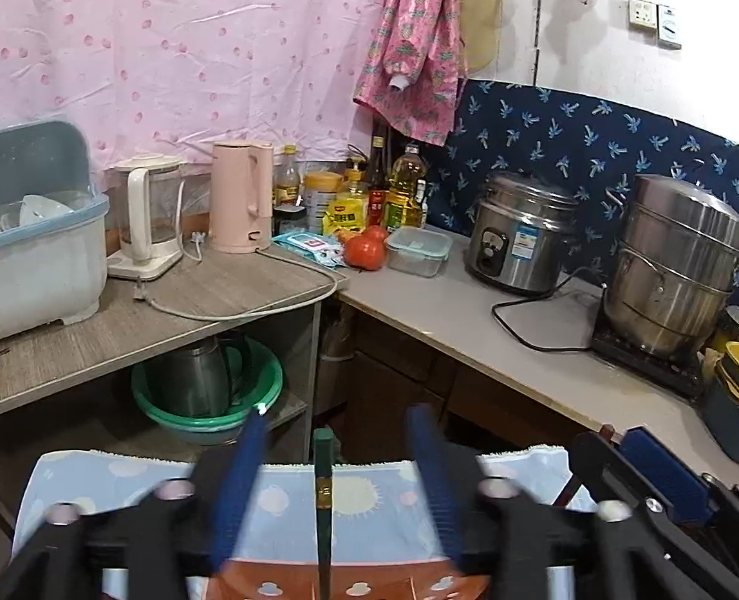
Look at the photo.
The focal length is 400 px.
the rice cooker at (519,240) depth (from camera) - 84.3 cm
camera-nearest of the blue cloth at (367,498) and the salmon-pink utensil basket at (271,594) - the salmon-pink utensil basket
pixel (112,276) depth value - 66.0 cm
